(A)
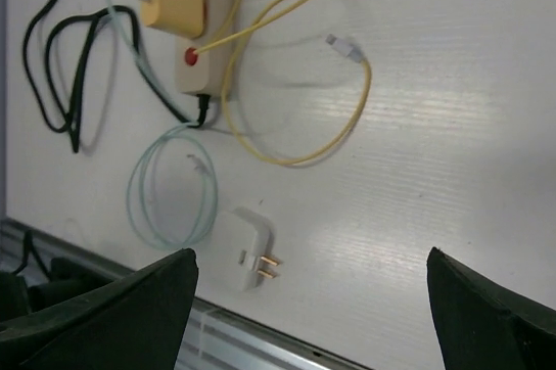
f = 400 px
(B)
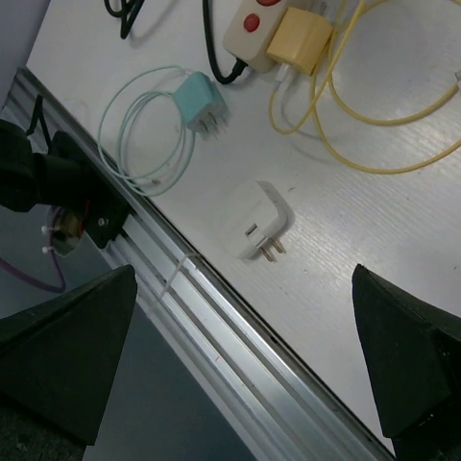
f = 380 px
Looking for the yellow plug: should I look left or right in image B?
right
